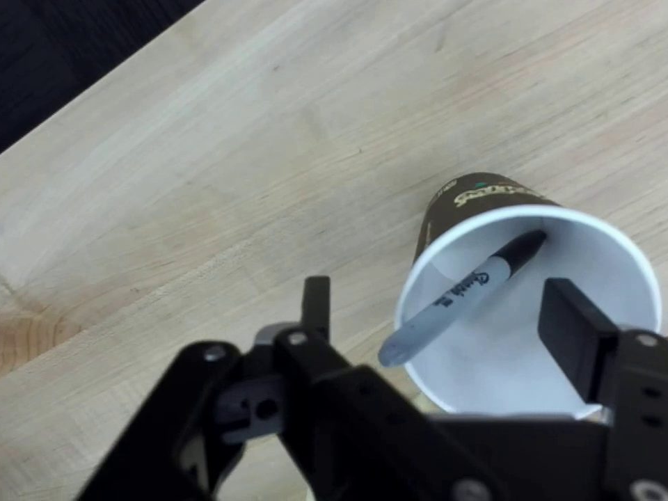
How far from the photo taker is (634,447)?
0.077 metres

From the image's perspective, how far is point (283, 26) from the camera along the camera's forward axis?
0.251 m

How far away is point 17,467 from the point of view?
1.256ft

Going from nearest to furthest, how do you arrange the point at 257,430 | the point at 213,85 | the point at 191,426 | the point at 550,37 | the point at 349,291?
the point at 191,426, the point at 257,430, the point at 550,37, the point at 213,85, the point at 349,291

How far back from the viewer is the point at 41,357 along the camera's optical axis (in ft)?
1.124

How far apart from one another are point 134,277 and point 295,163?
124 millimetres

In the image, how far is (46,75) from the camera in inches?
46.59

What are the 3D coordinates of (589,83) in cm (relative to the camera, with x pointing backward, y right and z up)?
(-24.3, 12.3, 8.1)

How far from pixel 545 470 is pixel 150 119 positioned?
0.842 feet

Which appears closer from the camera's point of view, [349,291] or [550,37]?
[550,37]

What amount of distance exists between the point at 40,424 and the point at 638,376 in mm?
389

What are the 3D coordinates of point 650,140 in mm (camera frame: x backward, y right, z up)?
(-249, 157, 55)

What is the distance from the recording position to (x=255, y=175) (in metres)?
0.280

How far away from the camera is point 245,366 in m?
0.118

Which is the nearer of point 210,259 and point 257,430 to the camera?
point 257,430

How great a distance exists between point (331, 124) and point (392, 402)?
7.79 inches

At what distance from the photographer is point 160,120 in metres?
0.275
